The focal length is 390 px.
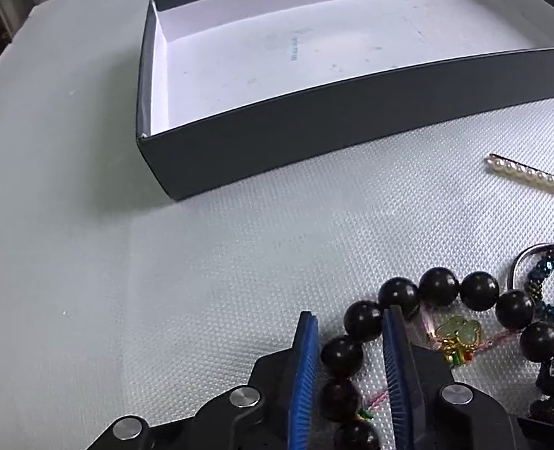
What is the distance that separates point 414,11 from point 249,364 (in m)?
0.270

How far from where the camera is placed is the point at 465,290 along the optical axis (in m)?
0.123

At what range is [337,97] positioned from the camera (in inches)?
6.06

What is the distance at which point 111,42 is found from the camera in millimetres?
302

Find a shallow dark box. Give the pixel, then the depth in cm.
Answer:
(384, 107), 16.6 cm

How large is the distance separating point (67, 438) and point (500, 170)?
0.751 ft

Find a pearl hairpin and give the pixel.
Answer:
(535, 176)

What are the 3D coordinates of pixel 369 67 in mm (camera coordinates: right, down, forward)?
(52, -94, 214)

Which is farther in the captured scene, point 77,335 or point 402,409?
point 77,335

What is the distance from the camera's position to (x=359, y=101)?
159mm

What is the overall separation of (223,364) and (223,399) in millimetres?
58

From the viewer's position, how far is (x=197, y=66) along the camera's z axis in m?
0.243

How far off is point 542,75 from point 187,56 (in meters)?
0.230

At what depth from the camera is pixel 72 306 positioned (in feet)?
0.526

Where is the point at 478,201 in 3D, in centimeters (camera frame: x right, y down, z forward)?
(8.9, -1.1, 15.6)

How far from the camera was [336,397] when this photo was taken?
11.0cm

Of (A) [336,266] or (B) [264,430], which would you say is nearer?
(B) [264,430]

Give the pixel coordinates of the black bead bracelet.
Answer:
(479,290)

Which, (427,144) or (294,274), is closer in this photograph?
(294,274)

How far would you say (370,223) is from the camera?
159mm
